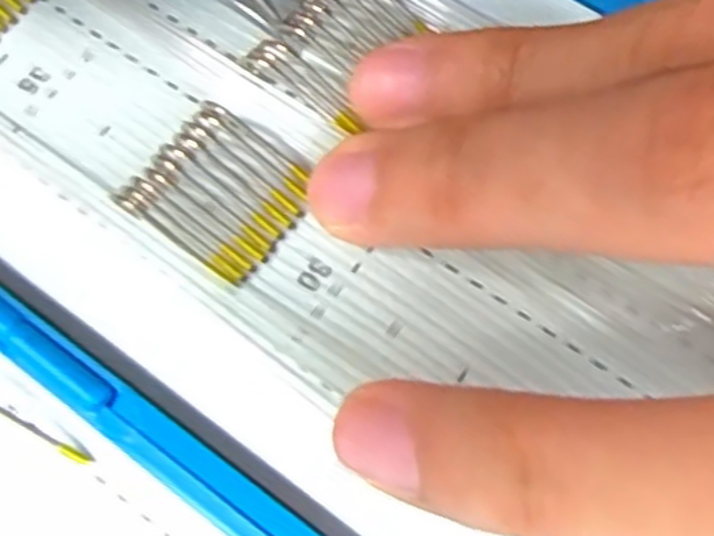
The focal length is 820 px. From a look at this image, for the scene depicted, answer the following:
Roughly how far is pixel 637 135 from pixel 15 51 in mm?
92

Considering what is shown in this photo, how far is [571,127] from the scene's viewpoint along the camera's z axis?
0.078 meters

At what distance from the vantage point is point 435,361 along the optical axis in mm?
102

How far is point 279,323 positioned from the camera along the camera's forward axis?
0.105m

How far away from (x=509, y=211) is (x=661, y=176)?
0.73 inches

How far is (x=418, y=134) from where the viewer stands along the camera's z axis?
3.80 inches

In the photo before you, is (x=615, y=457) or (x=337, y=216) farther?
(x=337, y=216)

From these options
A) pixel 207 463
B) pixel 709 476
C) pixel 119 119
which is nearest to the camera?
pixel 709 476

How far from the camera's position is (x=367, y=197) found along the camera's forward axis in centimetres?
10.0

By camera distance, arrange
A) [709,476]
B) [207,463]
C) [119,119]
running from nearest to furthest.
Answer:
1. [709,476]
2. [207,463]
3. [119,119]

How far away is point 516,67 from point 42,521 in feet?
0.257

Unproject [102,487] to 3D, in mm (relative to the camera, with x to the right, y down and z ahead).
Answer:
(-30, 26, 99)

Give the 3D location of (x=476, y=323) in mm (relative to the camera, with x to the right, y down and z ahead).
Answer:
(15, 7, 104)

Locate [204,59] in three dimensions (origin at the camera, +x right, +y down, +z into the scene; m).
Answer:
(-0.022, -0.030, 0.120)

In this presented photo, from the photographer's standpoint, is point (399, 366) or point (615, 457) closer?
point (615, 457)

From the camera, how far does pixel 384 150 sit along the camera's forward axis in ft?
0.327

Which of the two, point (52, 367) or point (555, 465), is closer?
point (555, 465)

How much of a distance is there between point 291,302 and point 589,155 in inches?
1.79

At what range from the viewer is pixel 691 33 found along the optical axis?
87 mm

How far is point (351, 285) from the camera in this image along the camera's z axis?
10.6 cm

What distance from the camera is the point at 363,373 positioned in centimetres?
10.2

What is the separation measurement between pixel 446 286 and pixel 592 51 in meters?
0.034
